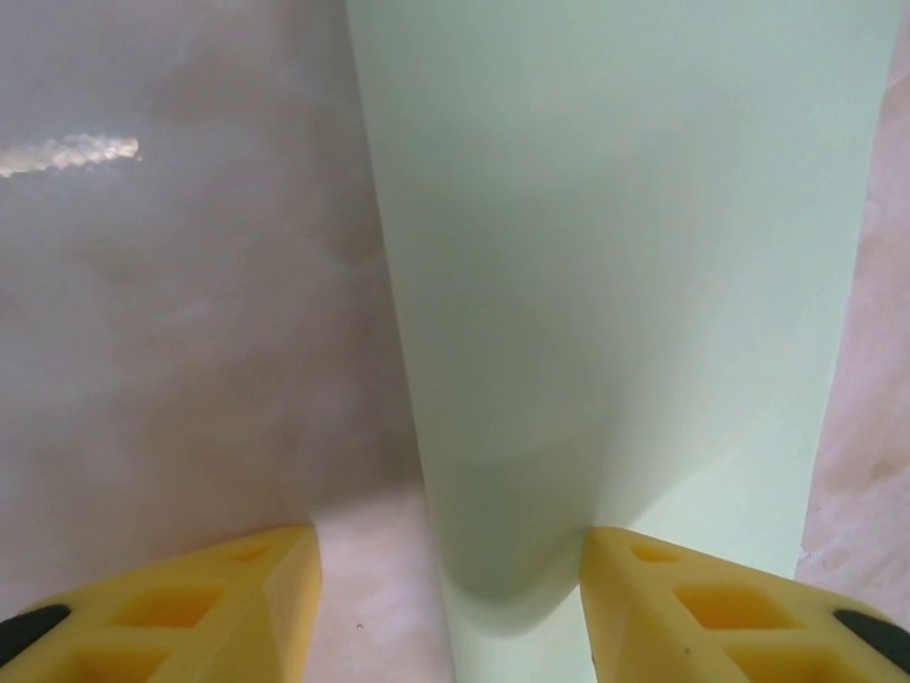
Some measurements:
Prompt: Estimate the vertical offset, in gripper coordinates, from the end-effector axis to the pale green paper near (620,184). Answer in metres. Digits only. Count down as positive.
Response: -0.058

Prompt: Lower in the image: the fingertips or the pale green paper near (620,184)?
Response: the fingertips

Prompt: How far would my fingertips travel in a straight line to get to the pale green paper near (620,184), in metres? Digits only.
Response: 0.064

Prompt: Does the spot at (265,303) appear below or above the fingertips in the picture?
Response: above

